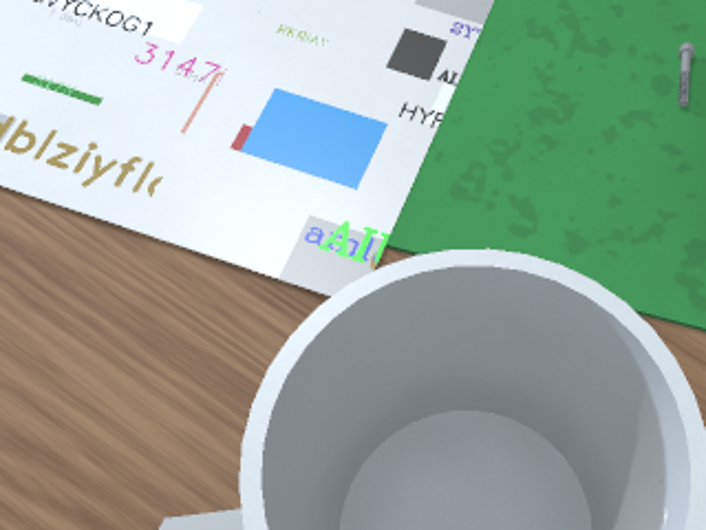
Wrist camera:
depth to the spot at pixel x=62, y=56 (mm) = 255
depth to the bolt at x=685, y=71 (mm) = 226
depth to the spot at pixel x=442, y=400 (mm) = 178
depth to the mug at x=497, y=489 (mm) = 176
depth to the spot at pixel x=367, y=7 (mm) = 253
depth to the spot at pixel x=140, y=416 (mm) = 200
